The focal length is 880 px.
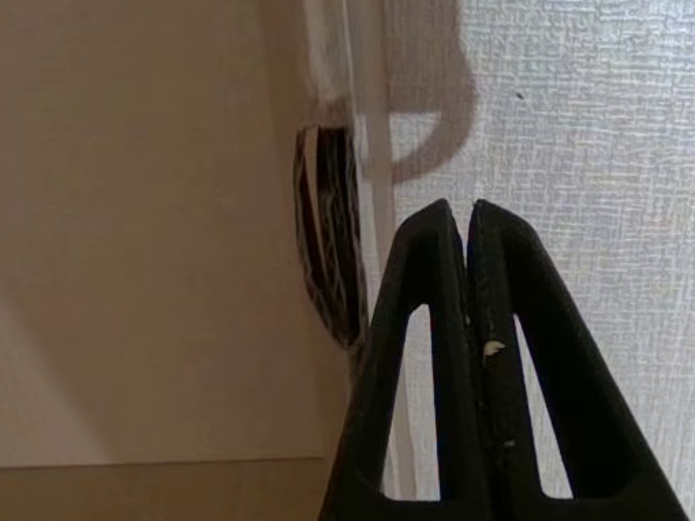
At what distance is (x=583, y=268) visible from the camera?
0.235 metres

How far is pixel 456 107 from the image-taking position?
211mm

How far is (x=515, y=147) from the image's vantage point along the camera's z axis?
0.217 m

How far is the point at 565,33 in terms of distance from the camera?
7.86 inches

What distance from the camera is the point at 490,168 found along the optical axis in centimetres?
22.0

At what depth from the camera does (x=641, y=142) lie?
213 mm

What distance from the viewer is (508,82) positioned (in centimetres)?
20.8
